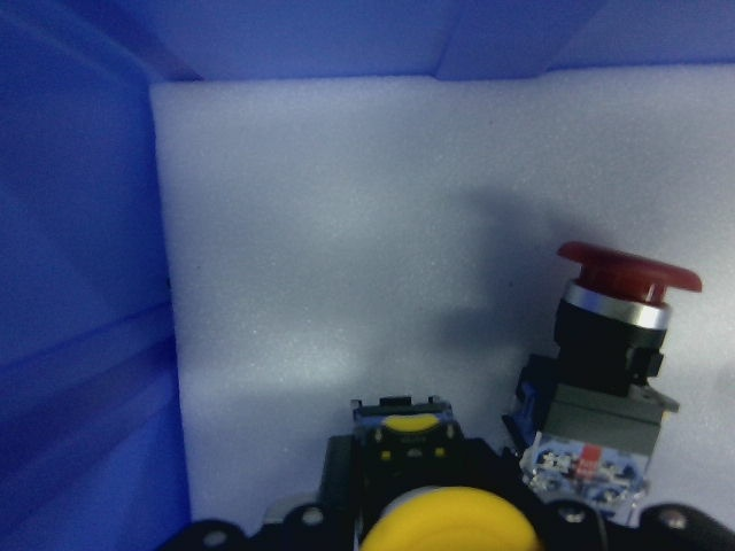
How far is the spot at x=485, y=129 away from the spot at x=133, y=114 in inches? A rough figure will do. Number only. 4
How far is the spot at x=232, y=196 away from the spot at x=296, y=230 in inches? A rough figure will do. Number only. 1
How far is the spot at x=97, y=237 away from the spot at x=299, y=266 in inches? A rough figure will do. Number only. 2
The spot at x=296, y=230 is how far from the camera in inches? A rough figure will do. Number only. 7
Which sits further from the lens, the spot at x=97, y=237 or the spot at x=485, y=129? spot at x=485, y=129
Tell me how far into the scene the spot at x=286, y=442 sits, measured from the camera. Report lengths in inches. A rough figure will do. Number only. 7
